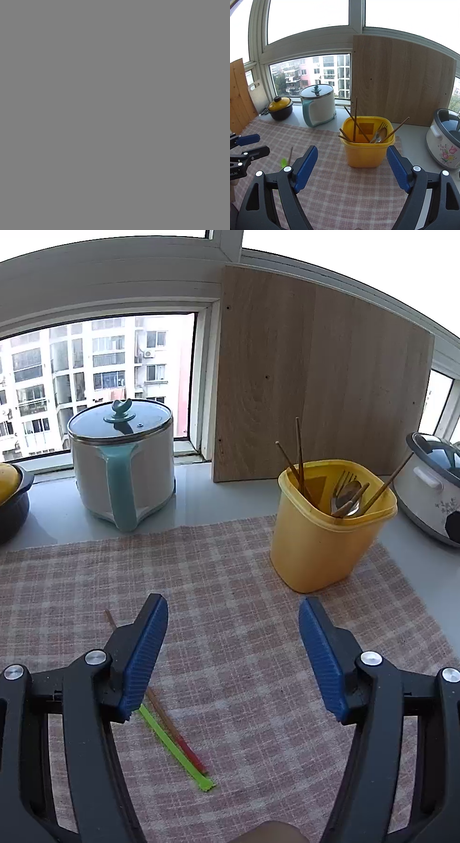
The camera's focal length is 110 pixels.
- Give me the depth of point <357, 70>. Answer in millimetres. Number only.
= 460
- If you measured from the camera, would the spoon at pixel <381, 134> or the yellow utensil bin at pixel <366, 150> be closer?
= yellow utensil bin
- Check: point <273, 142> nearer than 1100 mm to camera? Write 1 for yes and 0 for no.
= 1
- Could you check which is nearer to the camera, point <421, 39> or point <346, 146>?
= point <346, 146>
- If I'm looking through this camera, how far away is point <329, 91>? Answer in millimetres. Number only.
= 487
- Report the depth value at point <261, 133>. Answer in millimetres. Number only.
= 468
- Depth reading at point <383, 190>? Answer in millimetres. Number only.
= 258
